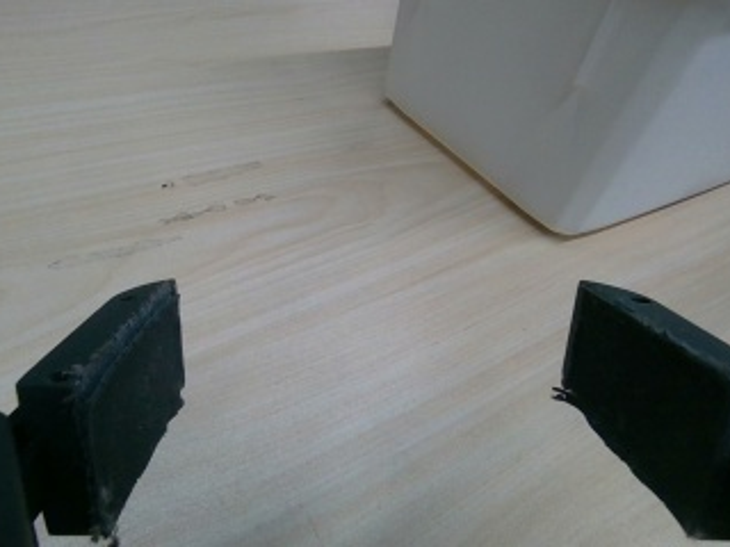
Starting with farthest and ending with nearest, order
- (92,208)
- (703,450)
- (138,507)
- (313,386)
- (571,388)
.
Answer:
(92,208) → (313,386) → (138,507) → (571,388) → (703,450)

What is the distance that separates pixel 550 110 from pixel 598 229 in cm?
6.4

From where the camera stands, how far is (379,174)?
26.3 centimetres

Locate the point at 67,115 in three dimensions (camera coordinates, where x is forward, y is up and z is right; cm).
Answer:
(25.1, 8.4, -15.8)

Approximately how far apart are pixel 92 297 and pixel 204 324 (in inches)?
1.69

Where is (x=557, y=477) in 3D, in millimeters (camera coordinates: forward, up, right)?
(162, -65, 61)

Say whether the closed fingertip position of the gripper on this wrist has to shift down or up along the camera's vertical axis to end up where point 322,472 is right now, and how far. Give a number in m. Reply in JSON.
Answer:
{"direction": "down", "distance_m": 0.052}

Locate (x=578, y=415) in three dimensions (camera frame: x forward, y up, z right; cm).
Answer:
(18.0, -5.0, 7.5)

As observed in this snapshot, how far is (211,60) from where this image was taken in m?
0.321

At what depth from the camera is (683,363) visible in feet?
0.250

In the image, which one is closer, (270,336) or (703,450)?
(703,450)

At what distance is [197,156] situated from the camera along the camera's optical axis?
24.6 centimetres

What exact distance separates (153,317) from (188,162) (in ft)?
0.584

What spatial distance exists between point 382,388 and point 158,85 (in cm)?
23.1

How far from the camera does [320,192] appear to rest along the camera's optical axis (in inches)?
9.53

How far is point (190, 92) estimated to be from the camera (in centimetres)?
28.8

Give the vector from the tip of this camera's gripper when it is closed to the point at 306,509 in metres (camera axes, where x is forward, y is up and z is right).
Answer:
(0.026, -0.060, -0.018)

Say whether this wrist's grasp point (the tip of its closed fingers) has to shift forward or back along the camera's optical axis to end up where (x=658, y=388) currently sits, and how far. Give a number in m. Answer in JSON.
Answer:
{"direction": "back", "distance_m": 0.033}

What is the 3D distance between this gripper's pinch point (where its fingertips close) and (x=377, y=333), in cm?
7.6

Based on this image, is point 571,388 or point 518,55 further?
point 518,55

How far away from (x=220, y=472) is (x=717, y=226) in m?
0.289

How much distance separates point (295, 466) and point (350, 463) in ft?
0.055

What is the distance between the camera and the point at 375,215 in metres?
0.238

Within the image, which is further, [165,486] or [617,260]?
[617,260]

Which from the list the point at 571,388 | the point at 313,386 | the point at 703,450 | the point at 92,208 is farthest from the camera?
the point at 92,208

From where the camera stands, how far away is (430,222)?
241mm

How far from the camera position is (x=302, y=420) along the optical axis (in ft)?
0.520
